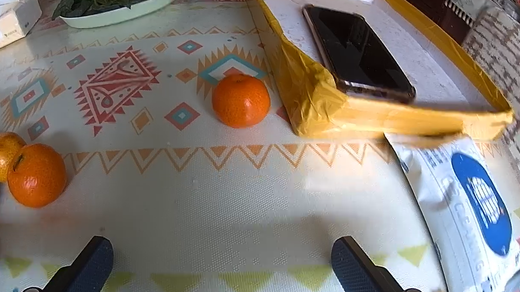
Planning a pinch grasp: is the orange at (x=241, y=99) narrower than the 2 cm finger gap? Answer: no
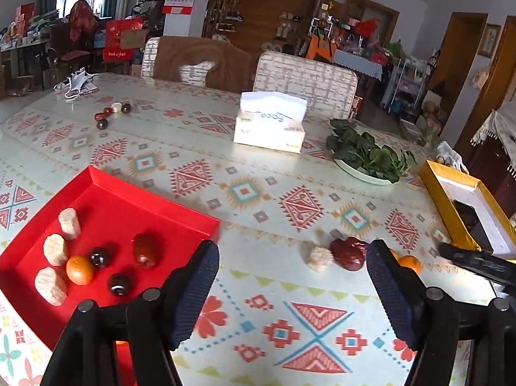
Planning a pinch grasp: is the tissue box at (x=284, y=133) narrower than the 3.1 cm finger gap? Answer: no
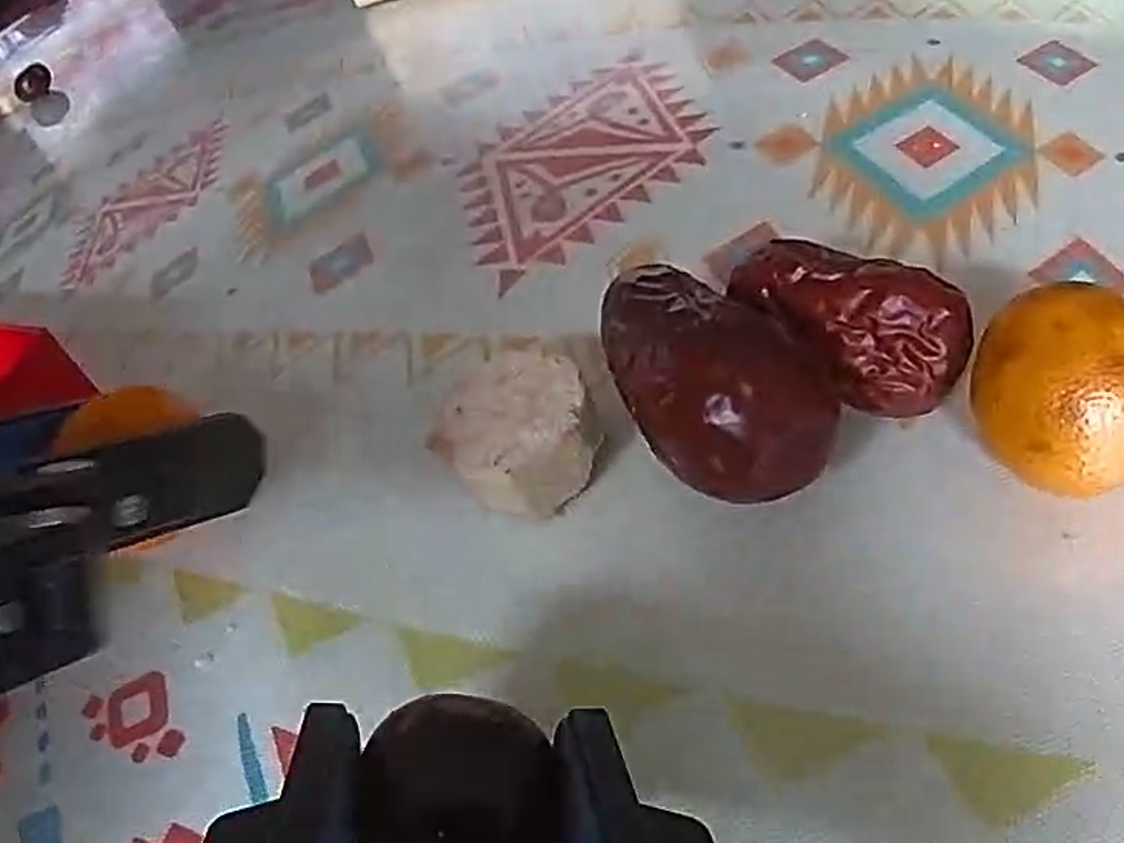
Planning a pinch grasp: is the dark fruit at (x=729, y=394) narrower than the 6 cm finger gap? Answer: yes
